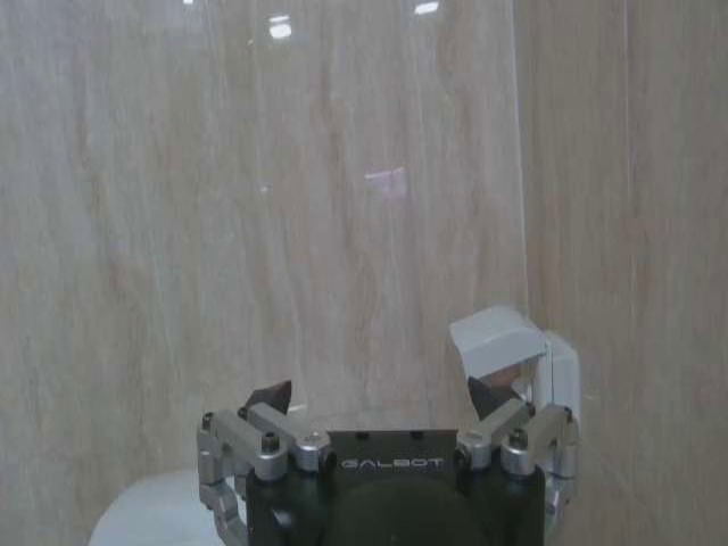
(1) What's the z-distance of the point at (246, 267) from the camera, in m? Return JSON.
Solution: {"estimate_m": 0.616}
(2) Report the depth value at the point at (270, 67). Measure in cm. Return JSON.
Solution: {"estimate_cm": 58.7}
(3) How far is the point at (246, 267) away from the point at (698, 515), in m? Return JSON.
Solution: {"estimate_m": 0.596}
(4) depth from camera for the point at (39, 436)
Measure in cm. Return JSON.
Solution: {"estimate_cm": 65.2}
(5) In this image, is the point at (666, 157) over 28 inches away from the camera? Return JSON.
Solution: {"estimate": false}
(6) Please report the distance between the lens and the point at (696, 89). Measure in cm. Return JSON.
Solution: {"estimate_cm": 29.3}
